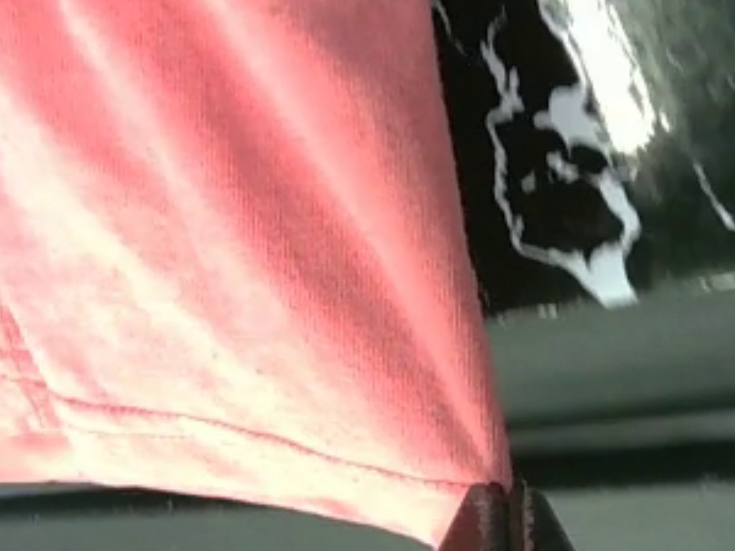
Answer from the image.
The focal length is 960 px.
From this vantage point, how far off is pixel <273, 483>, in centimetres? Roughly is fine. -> It's roughly 19 centimetres from the lens.
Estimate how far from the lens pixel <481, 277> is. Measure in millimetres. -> 177 millimetres or so.
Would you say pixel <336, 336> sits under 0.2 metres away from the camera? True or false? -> True
